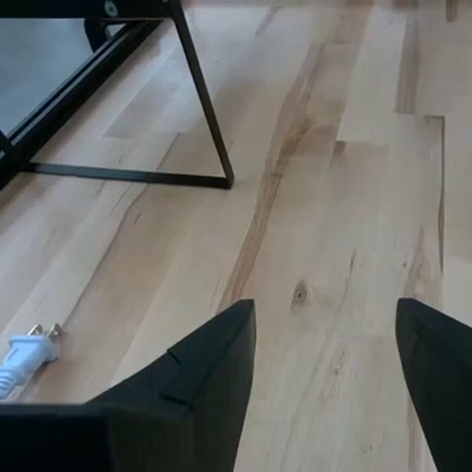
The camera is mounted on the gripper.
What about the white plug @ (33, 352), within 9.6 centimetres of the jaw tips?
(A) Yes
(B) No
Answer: B
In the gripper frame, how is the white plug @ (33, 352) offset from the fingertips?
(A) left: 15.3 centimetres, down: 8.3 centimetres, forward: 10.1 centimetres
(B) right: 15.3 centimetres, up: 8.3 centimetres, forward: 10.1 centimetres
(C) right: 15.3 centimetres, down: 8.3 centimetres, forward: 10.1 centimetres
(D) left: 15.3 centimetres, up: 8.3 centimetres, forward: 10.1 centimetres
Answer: A
